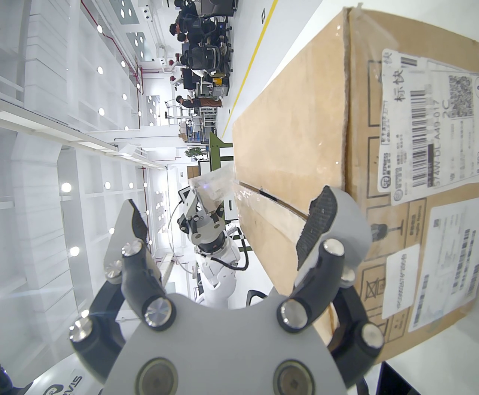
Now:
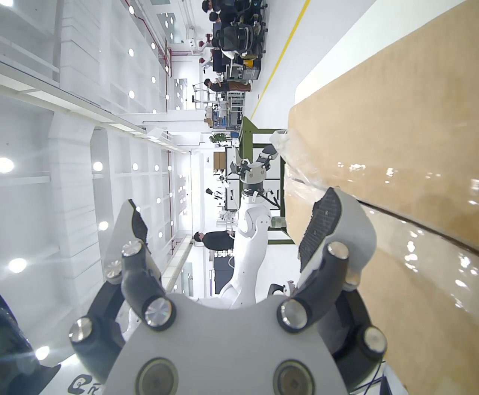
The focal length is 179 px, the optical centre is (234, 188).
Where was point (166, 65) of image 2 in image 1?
[137, 82]
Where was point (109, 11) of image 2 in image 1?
[76, 30]
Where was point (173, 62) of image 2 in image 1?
[144, 79]
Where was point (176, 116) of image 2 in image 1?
[149, 132]
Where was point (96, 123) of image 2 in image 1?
[63, 142]
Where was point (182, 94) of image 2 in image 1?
[155, 110]
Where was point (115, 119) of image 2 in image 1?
[84, 137]
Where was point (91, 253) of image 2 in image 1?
[62, 282]
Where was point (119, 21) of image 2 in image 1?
[87, 40]
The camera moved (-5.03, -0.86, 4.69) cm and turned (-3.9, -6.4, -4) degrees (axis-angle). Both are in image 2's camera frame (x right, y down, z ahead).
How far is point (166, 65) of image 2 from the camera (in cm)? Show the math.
Same point in image 1: (137, 82)
Lens distortion: small
Without the rotation = (137, 82) rotated by (3.9, 6.4, 4) degrees = (166, 65)
Disparity in x = 166 − 166 = 0 px, too small to triangulate
Depth by eye ≈ 642.3 cm
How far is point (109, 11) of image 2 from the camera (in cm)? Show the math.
Same point in image 1: (76, 30)
Lens distortion: too large to triangulate
Depth by eye ≈ 380.8 cm
